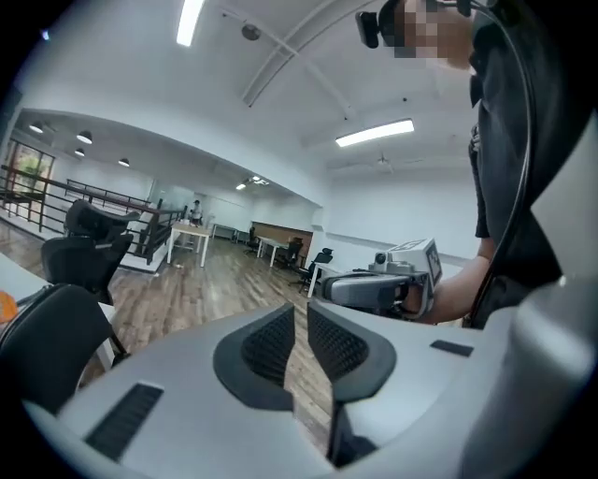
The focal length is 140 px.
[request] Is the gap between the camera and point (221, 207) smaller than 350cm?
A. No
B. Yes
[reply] A
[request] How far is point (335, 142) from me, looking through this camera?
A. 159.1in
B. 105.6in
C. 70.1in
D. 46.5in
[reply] B
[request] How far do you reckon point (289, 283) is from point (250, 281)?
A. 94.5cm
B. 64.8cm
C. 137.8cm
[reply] A
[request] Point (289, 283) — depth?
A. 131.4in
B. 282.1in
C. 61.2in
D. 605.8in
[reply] A
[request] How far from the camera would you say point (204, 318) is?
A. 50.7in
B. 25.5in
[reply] A
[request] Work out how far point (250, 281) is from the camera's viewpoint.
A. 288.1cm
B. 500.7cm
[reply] A
